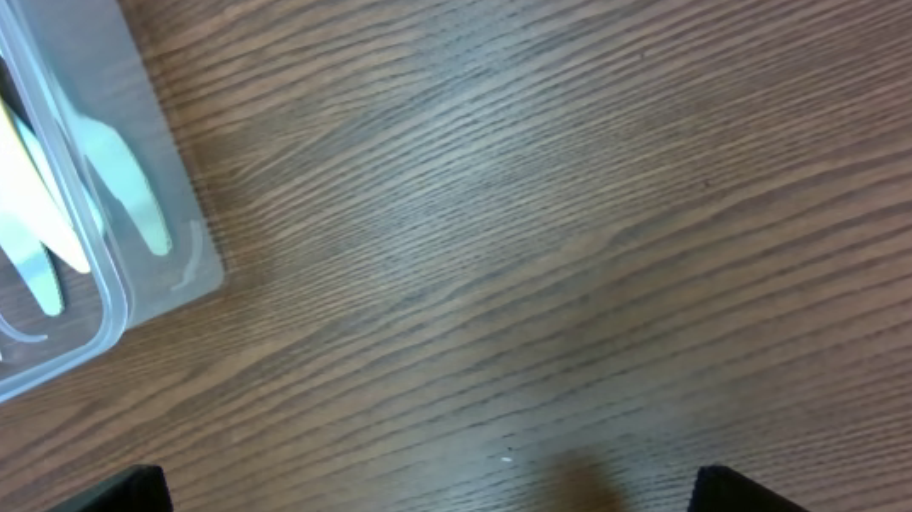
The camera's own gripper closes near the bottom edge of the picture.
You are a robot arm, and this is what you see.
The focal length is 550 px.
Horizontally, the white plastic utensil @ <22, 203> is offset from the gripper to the left.
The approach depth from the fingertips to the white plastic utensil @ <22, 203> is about 22 centimetres.
